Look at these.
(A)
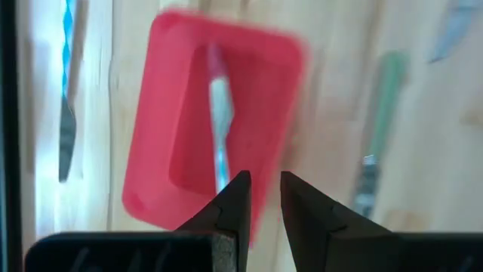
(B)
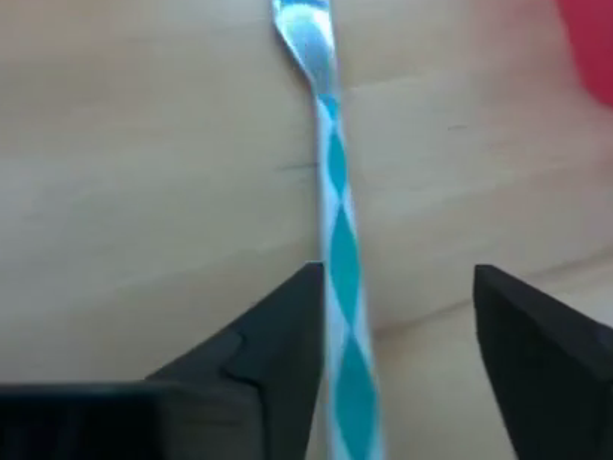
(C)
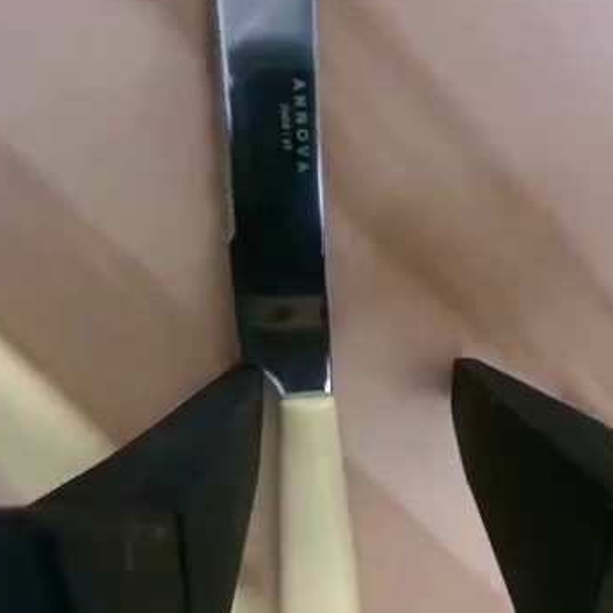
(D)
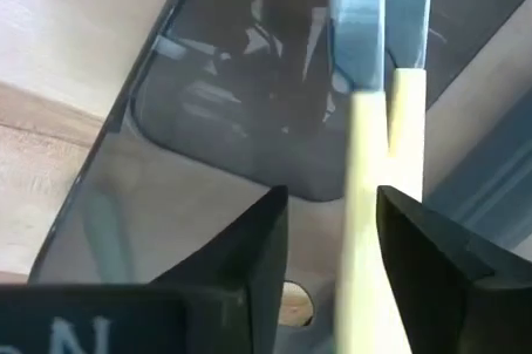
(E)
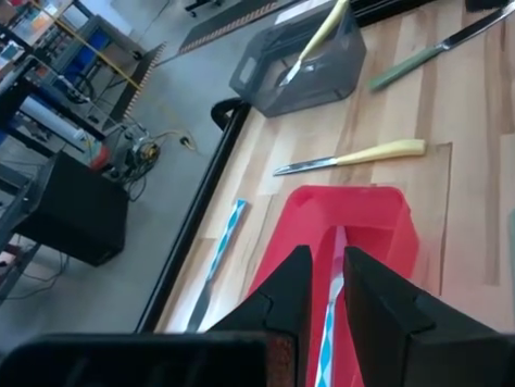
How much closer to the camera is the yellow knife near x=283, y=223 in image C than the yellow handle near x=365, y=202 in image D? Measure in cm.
3.0 centimeters.
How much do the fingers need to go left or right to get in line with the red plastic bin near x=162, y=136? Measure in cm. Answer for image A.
10.0 centimeters to the left.
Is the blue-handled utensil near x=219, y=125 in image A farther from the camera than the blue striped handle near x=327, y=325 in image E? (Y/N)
N.
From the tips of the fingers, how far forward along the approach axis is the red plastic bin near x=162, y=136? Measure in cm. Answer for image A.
Around 15.7 centimeters.
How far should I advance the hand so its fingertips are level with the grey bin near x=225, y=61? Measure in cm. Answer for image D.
Around 5.8 centimeters.
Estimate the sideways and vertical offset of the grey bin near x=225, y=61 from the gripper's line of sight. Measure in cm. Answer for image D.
4.2 centimeters to the left, then 3.1 centimeters up.
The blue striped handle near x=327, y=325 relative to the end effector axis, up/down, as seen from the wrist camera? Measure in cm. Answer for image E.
13.8 centimeters down.
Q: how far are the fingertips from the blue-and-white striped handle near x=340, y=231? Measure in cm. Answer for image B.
Around 3.8 centimeters.
